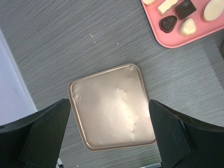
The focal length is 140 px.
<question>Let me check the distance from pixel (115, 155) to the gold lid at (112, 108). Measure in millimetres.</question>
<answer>123</answer>
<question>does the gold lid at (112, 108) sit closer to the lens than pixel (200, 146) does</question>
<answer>no</answer>
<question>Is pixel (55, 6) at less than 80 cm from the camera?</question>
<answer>yes</answer>
